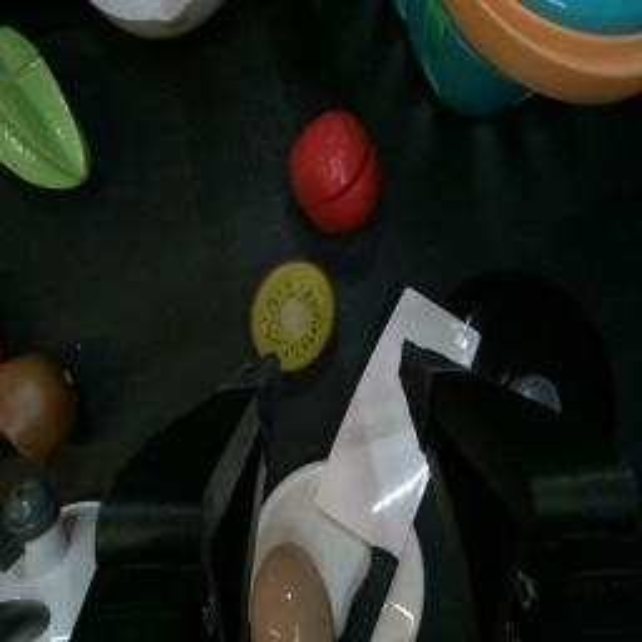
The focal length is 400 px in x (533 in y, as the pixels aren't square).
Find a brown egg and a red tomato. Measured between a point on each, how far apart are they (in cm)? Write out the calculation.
Brown egg: pixel (292, 603), depth ~ 21.3 cm
Red tomato: pixel (334, 166), depth ~ 24.0 cm
Gap in the image plane ~ 18.7 cm
Depth gap = 24.0 - 21.3 = 2.7 cm
Straight-line distance = sqrt(gap in the image plane**2 + depth gap**2) = sqrt(18.7**2 + 2.7**2) = 18.9 cm
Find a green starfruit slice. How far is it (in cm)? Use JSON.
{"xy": [46, 114], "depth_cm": 25.3}
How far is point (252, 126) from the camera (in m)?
0.28
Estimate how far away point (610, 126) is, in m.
0.28
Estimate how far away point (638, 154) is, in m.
0.28
